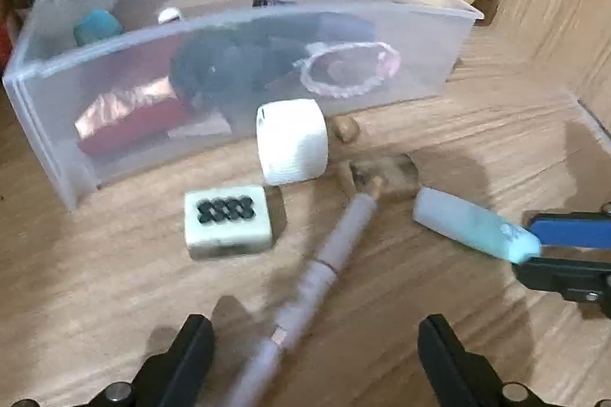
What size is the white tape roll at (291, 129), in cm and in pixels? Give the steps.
Real span ≈ 3.7 cm
Opposite edges: (286, 100), (298, 181)
Span in pixels = √((298 - 286)² + (181 - 100)²) = 82 px
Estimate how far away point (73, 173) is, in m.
0.14
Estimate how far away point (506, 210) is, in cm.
18.9
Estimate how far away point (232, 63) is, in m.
0.14
